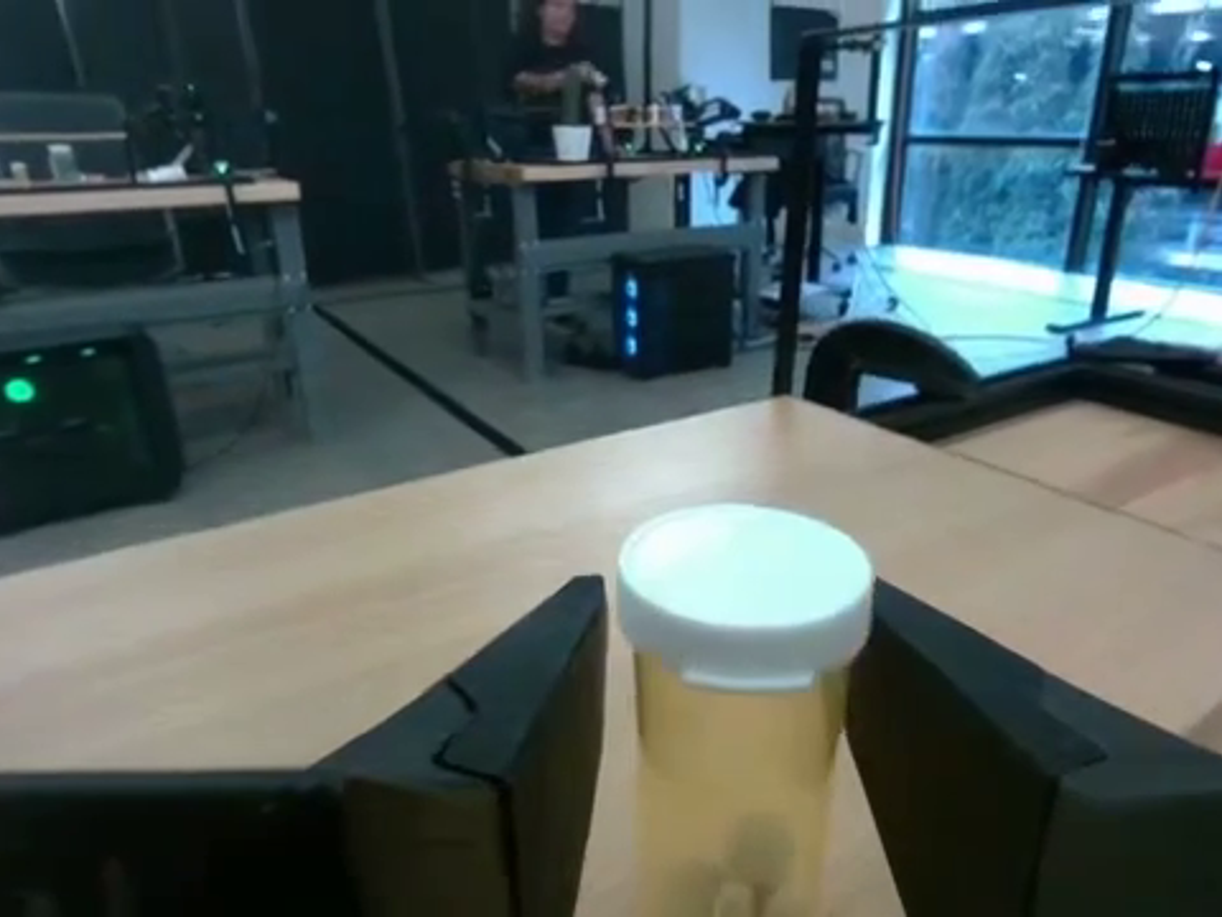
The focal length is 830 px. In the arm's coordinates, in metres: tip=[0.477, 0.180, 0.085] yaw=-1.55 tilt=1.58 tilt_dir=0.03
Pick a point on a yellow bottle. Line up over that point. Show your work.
Yellow bottle: pixel (739, 689)
Spot straight below the gripper: (696, 864)
Error right in the picture ≈ 0.000 m
Error up in the picture ≈ -0.025 m, ignoring height (the point only appears above the landing spot because of the viewpoint)
Picture right, in the arm's axes = (cos(yaw), sin(yaw)) = (cos(-1.55), sin(-1.55)) = (0.021, -1.000)
Picture up, in the arm's axes = (-sin(yaw), cos(yaw)) = (1.000, 0.021)
Move = error right × picture right + error up × picture up = 0.000 × (0.021, -1.000) + (-0.025) × (1.000, 0.021) = (-0.025, -0.001) m
Goal = tip + move = (0.477, 0.180) + (-0.025, -0.001) = (0.452, 0.179) m
Length of the move = √((-0.025)² + (-0.001)²) = 0.025 m
Already lined up (within 0.02 m)? 0.025 ≥ 0.02, so no
